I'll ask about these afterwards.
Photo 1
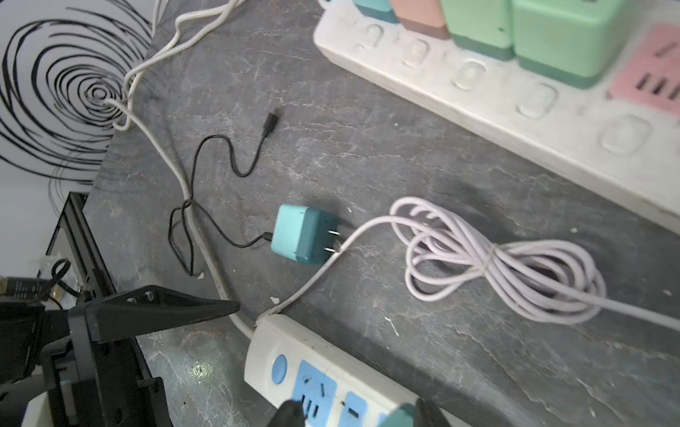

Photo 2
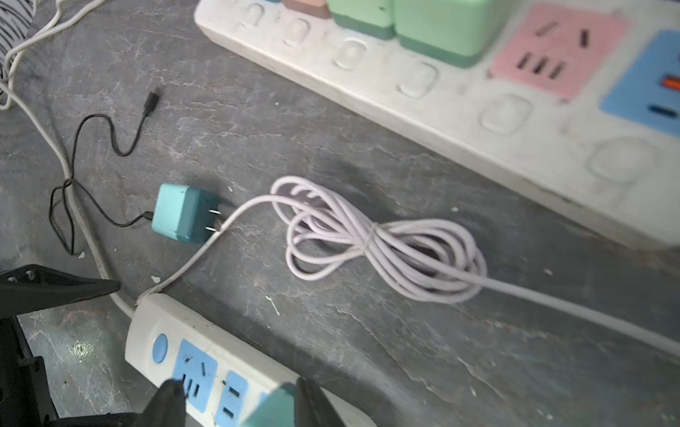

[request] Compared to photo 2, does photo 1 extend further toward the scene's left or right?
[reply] left
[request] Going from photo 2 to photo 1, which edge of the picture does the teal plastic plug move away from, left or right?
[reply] left
